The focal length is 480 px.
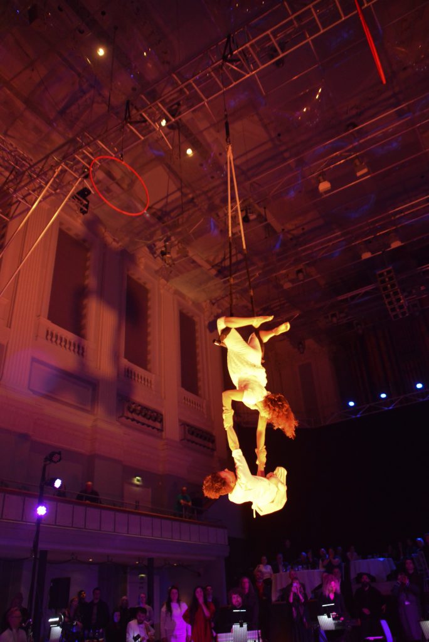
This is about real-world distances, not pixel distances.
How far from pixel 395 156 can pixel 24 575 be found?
11.8 metres

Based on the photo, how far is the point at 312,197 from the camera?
12.7 m

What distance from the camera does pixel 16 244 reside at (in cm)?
1059

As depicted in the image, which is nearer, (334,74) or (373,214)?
(334,74)

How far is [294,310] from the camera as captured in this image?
16.0m

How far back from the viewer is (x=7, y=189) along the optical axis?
10367mm

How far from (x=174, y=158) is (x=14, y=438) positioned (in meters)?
7.17

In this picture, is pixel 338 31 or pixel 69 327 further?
pixel 69 327

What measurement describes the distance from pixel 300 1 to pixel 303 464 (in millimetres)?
11700

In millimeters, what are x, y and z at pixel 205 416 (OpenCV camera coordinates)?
(-273, 2874, 14375)

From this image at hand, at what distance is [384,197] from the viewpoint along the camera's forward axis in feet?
42.0

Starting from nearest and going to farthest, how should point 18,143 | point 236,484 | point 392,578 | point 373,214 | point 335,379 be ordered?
point 236,484
point 392,578
point 18,143
point 373,214
point 335,379

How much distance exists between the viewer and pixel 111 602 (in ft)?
34.3

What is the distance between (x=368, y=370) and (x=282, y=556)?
667 cm

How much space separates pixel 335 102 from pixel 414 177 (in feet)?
10.7

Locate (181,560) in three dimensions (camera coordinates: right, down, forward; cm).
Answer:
(-79, 571, 1141)

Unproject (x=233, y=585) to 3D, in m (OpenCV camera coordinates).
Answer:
(0.48, 6.90, 12.46)

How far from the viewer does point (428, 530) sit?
1247 centimetres

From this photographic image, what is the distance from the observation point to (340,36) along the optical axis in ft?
29.6

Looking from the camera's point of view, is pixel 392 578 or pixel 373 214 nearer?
pixel 392 578

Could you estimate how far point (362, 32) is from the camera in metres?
8.91

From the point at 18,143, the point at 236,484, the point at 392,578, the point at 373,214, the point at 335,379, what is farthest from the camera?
the point at 335,379

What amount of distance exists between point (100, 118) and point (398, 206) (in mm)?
8077
